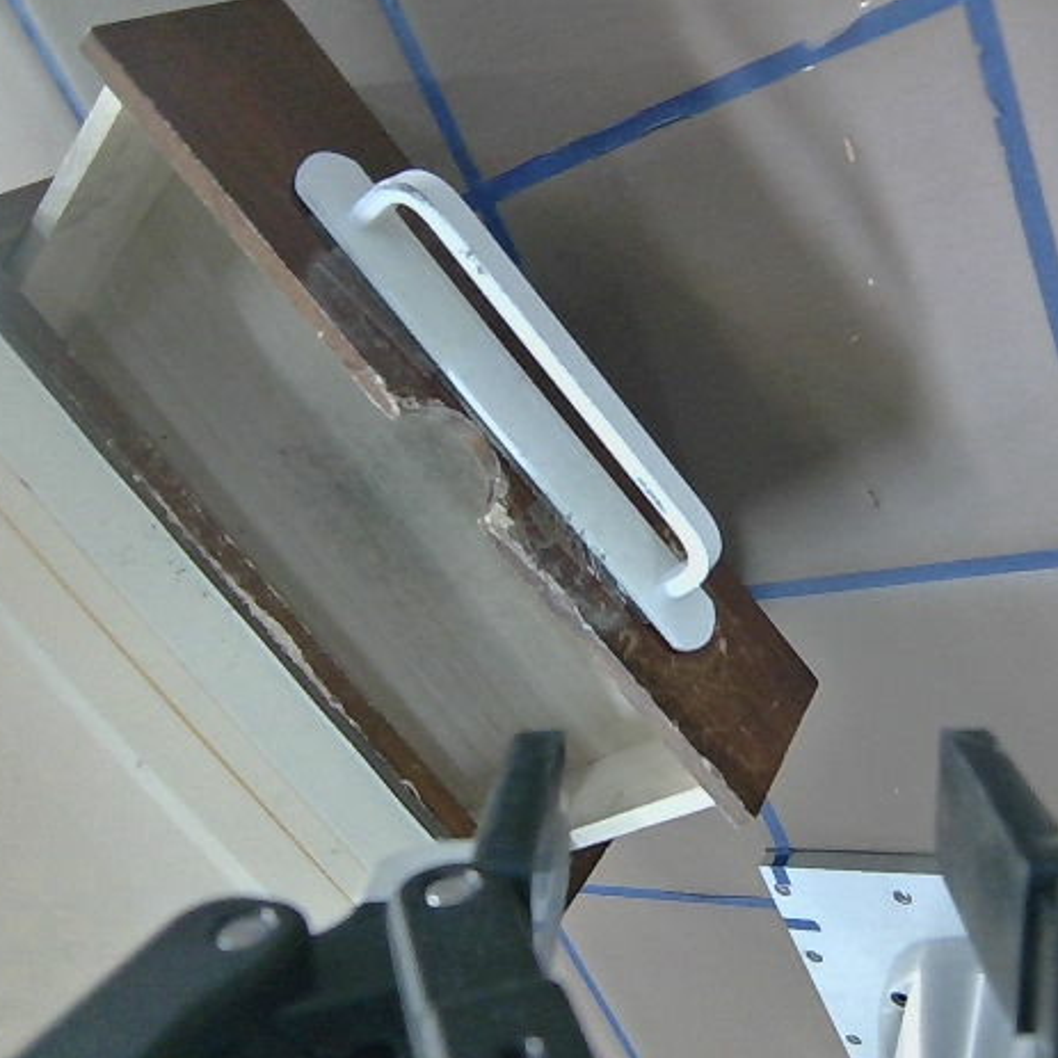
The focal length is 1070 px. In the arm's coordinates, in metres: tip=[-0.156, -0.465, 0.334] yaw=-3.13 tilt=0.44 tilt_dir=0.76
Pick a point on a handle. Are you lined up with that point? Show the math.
Handle: pixel (353, 209)
Spot straight below the gripper: (981, 243)
Gap right in the image ≈ -0.177 m
Gap up in the image ≈ 0.037 m
Image right, in the arm's axes = (cos(yaw), sin(yaw)) = (cos(-3.13), sin(-3.13)) = (-1.000, -0.012)
Image up, in the arm's axes = (-sin(yaw), cos(yaw)) = (0.012, -1.000)
Move = gap right × image right + gap up × image up = -0.177 × (-1.000, -0.012) + 0.037 × (0.012, -1.000) = (0.177, -0.035) m
Goal = tip + move = (-0.156, -0.465) + (0.177, -0.035) = (0.021, -0.500) m
Distance to move = √(0.177² + (-0.035)²) = 0.180 m
Lined up (within 0.02 m)? 0.180 ≥ 0.02, so no
